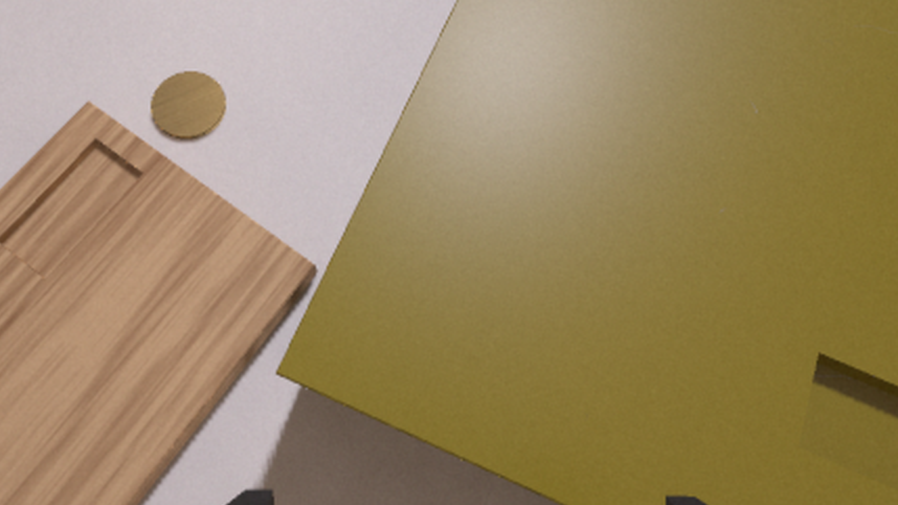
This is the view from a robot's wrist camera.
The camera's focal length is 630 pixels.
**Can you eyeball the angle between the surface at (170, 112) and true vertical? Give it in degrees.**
90

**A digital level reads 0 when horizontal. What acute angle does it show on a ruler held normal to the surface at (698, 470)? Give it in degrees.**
90

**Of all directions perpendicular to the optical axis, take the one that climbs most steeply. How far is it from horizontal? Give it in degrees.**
16

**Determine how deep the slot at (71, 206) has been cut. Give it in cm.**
0.3

